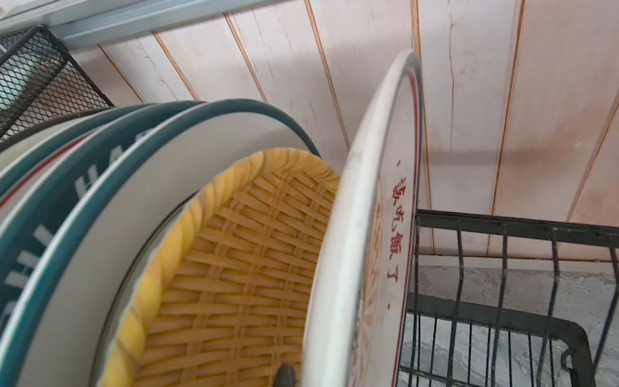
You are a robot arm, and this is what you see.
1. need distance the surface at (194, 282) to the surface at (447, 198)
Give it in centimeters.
Looks like 34.2 cm.
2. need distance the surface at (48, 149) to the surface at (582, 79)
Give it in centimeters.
Looks like 32.7 cm.
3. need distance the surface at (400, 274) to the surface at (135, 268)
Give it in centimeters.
Looks like 13.3 cm.
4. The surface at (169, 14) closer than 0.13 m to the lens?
no
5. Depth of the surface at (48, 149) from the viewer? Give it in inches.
Roughly 4.2 in.
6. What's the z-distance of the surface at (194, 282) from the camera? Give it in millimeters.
Roughly 105 mm from the viewpoint.
